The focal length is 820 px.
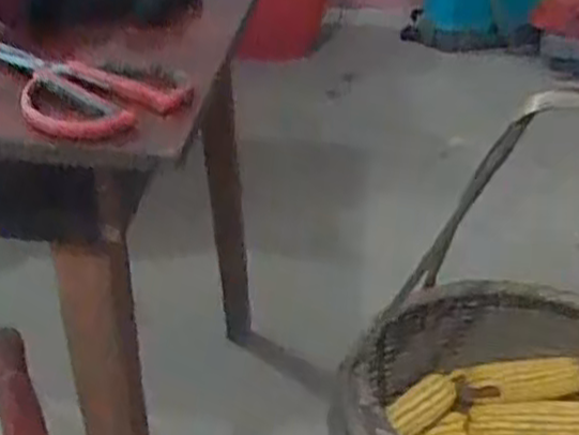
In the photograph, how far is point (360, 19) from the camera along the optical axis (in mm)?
2097

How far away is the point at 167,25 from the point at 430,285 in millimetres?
438

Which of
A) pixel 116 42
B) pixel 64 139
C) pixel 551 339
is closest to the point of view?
pixel 64 139

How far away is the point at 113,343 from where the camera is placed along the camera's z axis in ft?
2.02

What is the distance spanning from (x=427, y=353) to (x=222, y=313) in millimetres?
358

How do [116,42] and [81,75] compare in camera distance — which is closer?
[81,75]

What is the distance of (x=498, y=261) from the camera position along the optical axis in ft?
5.61

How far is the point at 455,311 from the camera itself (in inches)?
39.66

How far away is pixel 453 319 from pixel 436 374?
7.8 centimetres

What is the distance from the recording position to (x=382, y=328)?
1.01 metres

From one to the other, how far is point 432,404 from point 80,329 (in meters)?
0.56

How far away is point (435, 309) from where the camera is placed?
1.00m

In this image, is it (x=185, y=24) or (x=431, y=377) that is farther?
(x=431, y=377)

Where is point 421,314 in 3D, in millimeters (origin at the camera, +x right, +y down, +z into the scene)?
(158, 117, 1004)

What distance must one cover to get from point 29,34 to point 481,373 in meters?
0.69

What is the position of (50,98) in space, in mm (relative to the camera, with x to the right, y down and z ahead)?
(-150, -75, 509)

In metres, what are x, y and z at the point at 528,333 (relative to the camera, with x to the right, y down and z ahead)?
(0.289, 0.141, 1.019)

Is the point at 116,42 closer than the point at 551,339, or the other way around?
the point at 116,42

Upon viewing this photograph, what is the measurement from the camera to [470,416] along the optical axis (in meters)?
1.05

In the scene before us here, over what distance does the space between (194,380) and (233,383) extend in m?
0.06

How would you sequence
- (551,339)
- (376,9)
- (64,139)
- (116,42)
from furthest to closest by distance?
(376,9)
(551,339)
(116,42)
(64,139)

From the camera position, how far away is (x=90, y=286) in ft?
1.92

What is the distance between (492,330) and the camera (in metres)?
1.02
